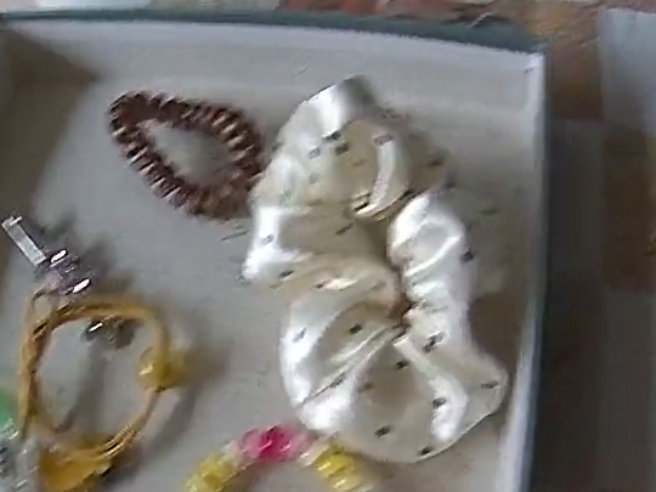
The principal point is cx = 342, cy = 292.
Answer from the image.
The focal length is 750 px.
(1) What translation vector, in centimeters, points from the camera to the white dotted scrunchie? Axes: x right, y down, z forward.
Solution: (0.8, -0.7, 20.8)
